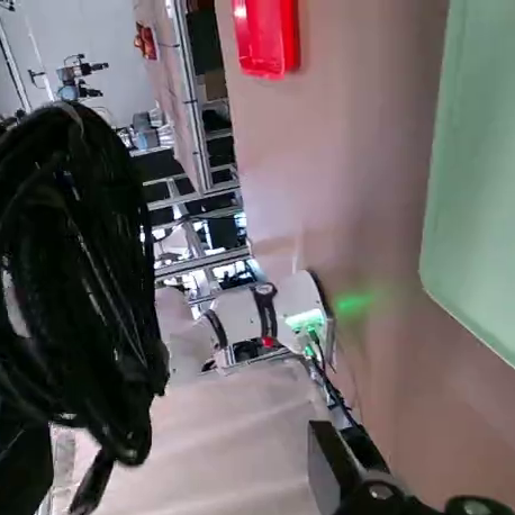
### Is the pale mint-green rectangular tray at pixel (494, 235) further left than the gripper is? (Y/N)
N

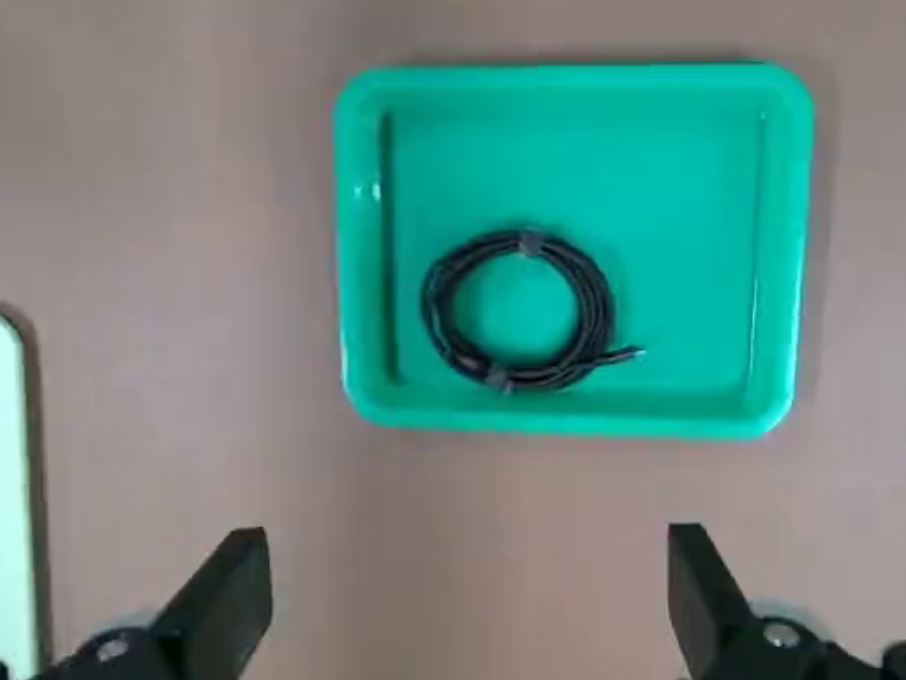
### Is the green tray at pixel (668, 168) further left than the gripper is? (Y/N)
N

